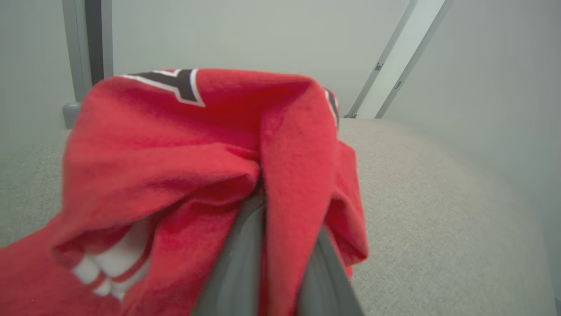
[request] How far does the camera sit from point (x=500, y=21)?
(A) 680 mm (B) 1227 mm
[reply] (A)
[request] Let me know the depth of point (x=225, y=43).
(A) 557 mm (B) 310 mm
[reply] (A)
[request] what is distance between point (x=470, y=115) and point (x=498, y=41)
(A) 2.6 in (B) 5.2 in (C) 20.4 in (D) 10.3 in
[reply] (D)
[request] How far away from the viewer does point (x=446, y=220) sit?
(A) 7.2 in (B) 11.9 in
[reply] (B)
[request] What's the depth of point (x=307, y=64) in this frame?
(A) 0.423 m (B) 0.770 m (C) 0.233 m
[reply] (B)
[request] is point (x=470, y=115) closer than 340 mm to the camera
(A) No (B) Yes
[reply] (A)
